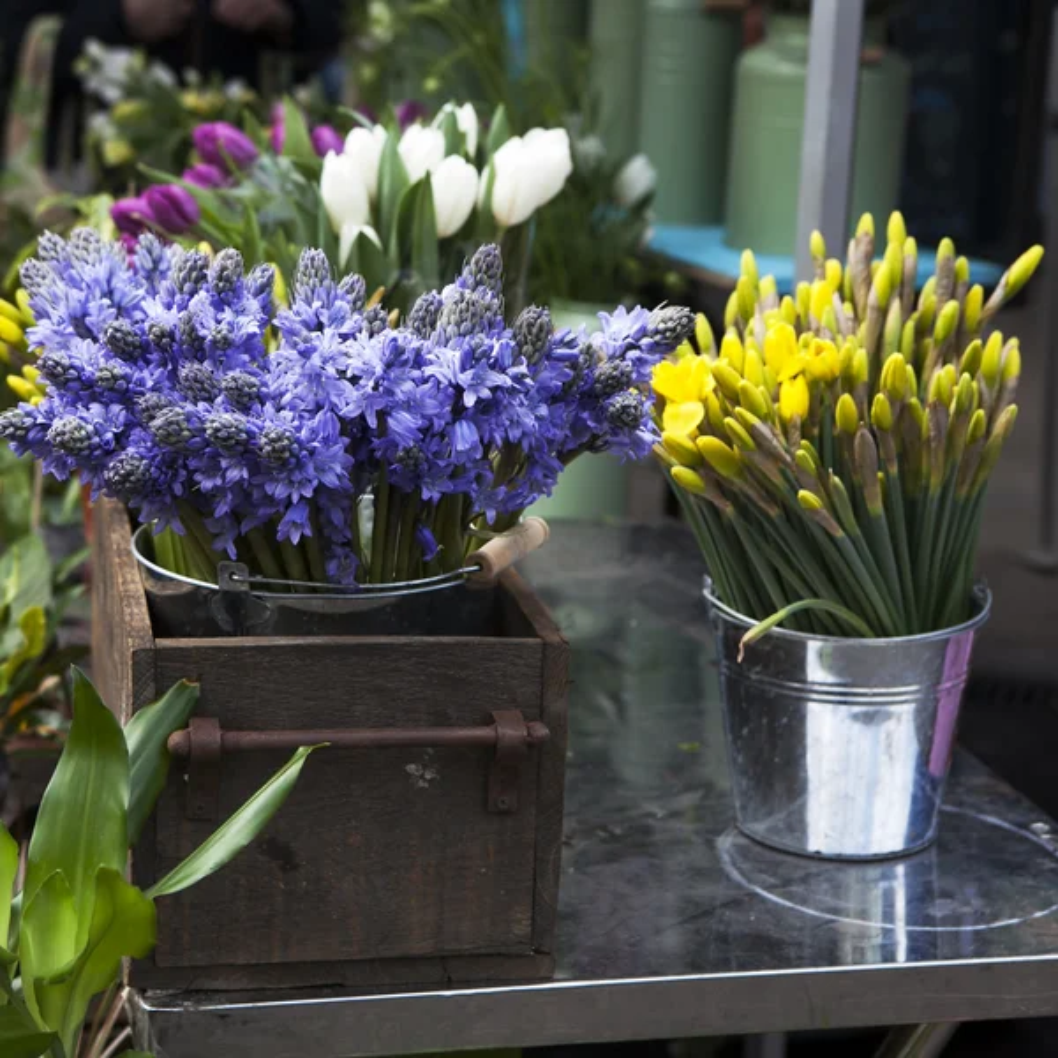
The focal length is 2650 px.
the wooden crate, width 0.27 metres
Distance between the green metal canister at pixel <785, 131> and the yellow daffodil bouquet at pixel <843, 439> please 1.21 metres
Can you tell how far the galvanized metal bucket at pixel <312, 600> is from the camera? 1.54 metres
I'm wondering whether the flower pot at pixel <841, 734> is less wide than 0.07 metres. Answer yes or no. No
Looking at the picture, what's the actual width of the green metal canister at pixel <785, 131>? 0.20 metres
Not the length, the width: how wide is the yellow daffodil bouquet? 0.22 metres
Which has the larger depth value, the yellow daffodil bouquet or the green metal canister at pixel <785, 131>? The green metal canister
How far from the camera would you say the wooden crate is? 1.51 metres
